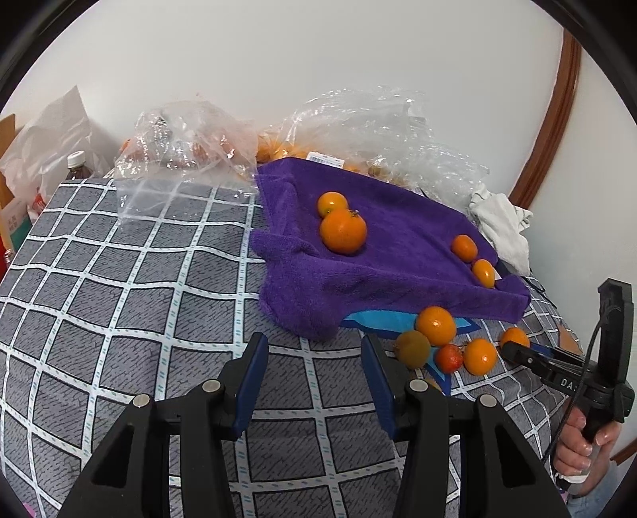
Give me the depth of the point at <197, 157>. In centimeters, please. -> ~23.2 cm
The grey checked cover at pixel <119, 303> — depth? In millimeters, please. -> ~122 mm
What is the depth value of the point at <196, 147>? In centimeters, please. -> ~23.3 cm
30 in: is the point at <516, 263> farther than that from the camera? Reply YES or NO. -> NO
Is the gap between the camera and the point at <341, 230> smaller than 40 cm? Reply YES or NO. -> YES
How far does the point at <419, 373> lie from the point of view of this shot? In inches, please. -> ~6.2 in
